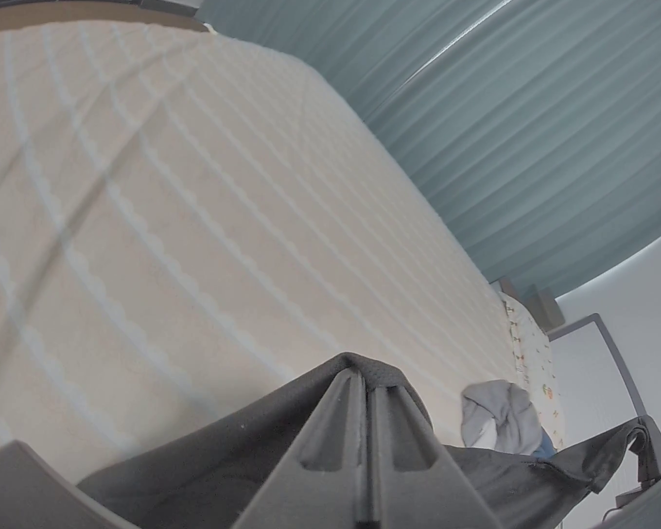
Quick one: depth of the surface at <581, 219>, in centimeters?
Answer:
102.3 centimeters.
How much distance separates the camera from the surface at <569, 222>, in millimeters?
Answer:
1068 millimeters.
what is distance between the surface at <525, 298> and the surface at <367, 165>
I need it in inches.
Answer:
59.4 inches.
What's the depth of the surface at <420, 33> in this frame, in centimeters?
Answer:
92.5 centimeters.
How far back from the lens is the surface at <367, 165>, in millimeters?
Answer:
786 millimeters.
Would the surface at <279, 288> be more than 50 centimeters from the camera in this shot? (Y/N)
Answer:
N.
